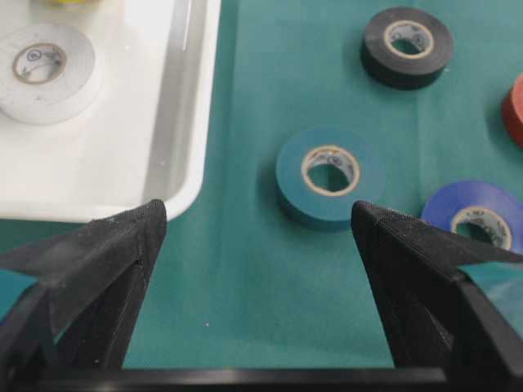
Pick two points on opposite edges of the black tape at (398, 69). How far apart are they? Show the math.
Actual size ≈ 6.4 cm
Edges: (366, 28), (444, 67)
Apparent size = √((444 - 366)² + (67 - 28)²) = 87 px
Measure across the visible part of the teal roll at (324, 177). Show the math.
Actual size ≈ 7.1 cm
Edges: (288, 214), (362, 140)
Apparent size = √((362 - 288)² + (214 - 140)²) = 105 px
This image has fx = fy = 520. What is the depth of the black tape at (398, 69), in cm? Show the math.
Distance = focal length × actual size / apparent size = 520 × 6.4 / 87 = 38.3 cm
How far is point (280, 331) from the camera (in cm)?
30.4
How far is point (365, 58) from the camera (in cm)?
38.9
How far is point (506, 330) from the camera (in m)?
0.09
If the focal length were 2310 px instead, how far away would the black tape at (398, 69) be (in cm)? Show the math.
Distance = focal length × actual size / apparent size = 2310 × 6.4 / 87 = 169.9 cm
